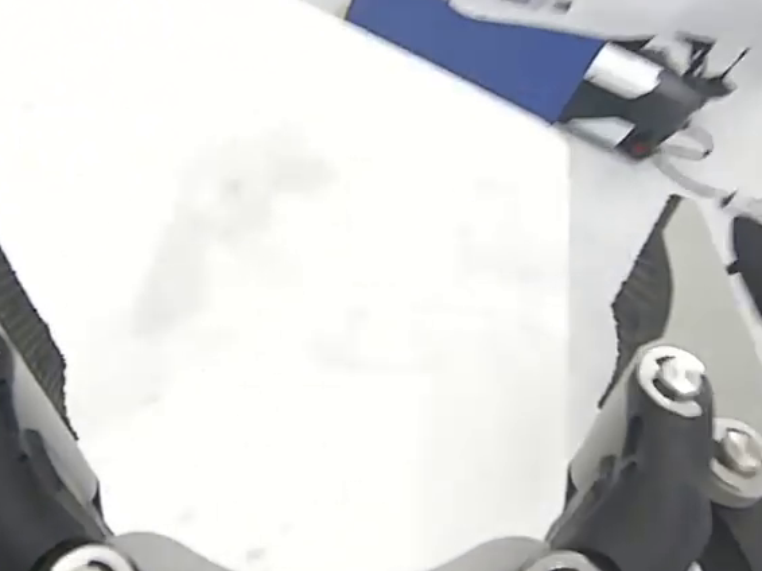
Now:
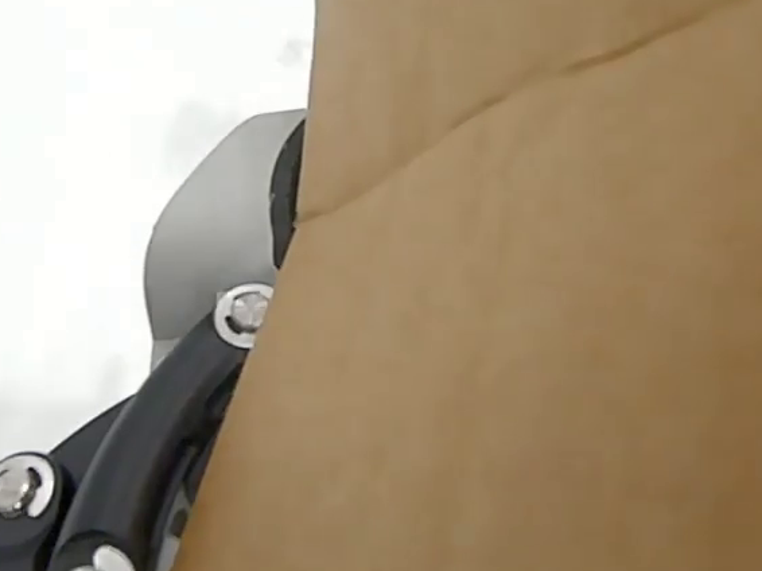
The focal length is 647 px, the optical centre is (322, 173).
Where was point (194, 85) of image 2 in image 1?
[147, 213]
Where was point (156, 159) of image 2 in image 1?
[107, 266]
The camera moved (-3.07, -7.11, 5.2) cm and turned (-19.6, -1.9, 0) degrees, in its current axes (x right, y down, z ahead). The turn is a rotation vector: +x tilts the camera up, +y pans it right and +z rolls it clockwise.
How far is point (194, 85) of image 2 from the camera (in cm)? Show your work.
Match in image 1: (147, 213)
Lens distortion: small
With the camera's turn undone = (147, 213) rotated by (19.6, 1.9, 0) degrees = (164, -13)
Shift in y = -13 − 85 = -98 px
Pixels from centre = -13 − 173 = -186 px
Depth = (focal length × move down − pixels from centre × move ahead) ÷ shift = (647 × (-7.11) − (-186) × 5.2) ÷ (-98) = (-4600.17 − (-967.2)) ÷ (-98) = -3632.97 ÷ (-98) = 37.1 cm
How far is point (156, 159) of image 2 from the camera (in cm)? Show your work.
Match in image 1: (107, 266)
Lens distortion: small
With the camera's turn undone = (107, 266) rotated by (19.6, 1.9, 0) degrees = (129, 42)
Shift in y = 42 − 159 = -117 px
Pixels from centre = 42 − 173 = -131 px
Depth = (focal length × move down − pixels from centre × move ahead) ÷ shift = (647 × (-7.11) − (-131) × 5.2) ÷ (-117) = (-4600.17 − (-681.2)) ÷ (-117) = -3918.97 ÷ (-117) = 33.5 cm
